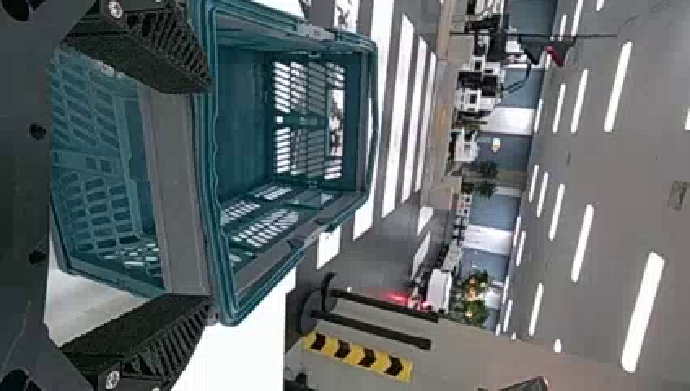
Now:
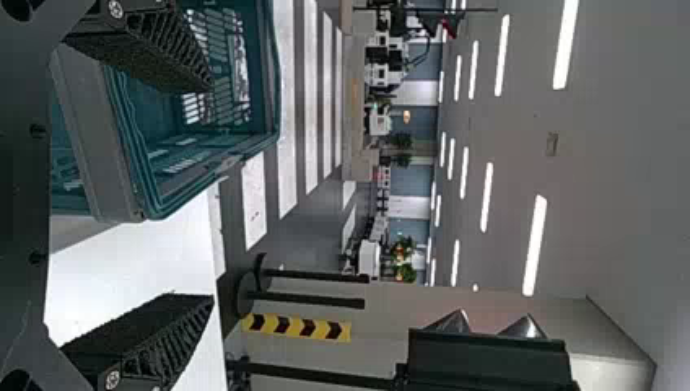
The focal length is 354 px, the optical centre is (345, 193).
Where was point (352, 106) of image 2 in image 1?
[438, 133]
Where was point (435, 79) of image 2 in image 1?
[532, 106]
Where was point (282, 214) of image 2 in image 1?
[355, 236]
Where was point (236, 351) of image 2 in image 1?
[295, 366]
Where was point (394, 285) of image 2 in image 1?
[465, 329]
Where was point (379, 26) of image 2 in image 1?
[476, 51]
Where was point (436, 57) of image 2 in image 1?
[536, 84]
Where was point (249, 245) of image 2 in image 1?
[320, 263]
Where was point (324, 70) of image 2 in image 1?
[414, 97]
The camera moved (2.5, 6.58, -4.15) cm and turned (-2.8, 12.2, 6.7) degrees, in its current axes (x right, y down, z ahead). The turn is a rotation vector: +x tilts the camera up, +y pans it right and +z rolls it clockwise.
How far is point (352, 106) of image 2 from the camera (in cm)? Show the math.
Match in image 1: (438, 133)
Lens distortion: small
With the camera's turn undone = (438, 133) rotated by (2.8, -12.2, -6.7) degrees = (353, 111)
Shift in y = 111 - 106 = 5 px, too small to triangulate
Depth by eye ≈ 699.6 cm
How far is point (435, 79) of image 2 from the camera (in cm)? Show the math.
Match in image 1: (532, 106)
Lens distortion: small
With the camera's turn undone = (532, 106) rotated by (2.8, -12.2, -6.7) degrees = (435, 79)
Shift in x = 435 - 435 = 0 px, too small to triangulate
Depth by eye ≈ 1267.3 cm
